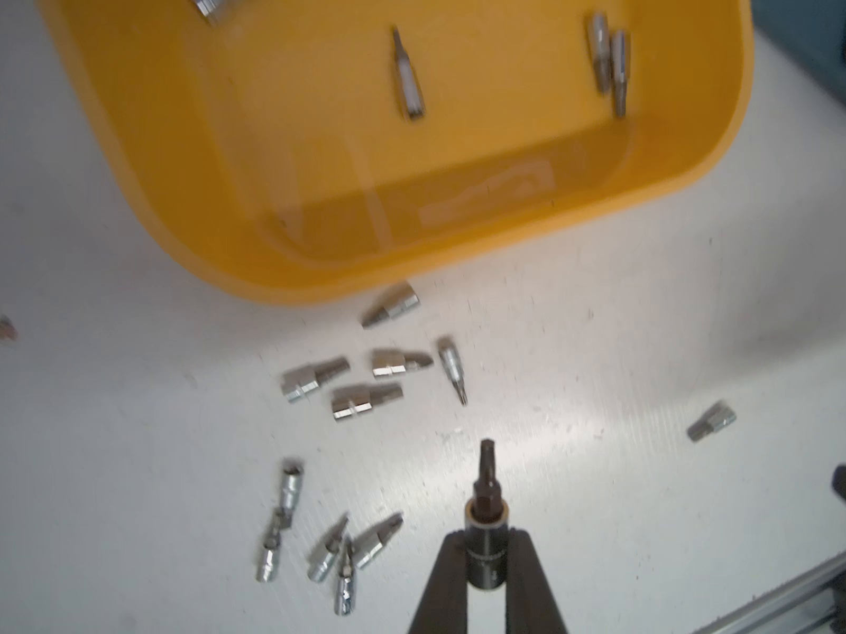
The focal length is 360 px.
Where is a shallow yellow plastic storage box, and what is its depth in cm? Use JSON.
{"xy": [303, 196], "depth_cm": 18.0}
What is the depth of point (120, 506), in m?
0.18
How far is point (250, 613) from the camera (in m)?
0.20
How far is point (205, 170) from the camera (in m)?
0.15
